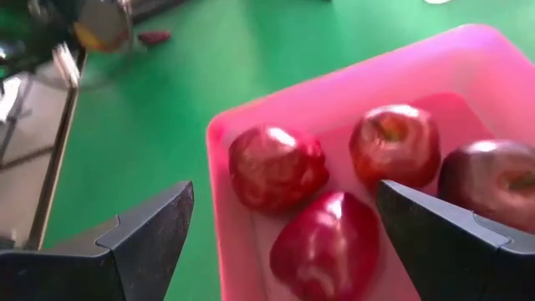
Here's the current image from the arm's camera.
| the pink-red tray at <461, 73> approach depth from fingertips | 0.155 m |
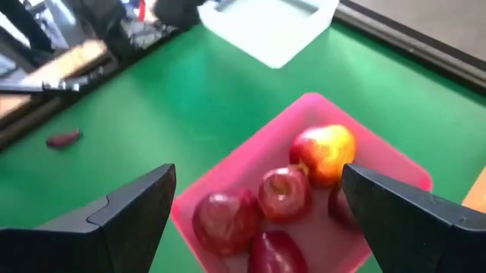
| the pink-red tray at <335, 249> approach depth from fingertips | 0.141 m |
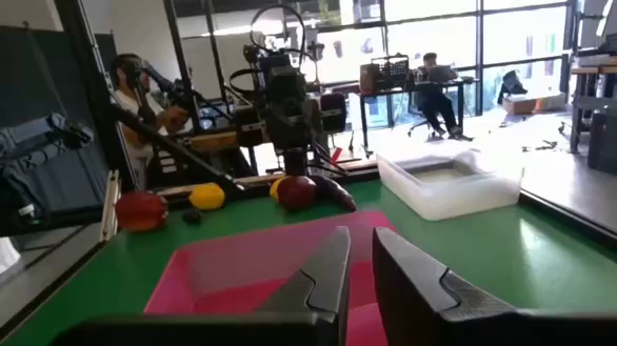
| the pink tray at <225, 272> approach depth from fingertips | 0.264 m |
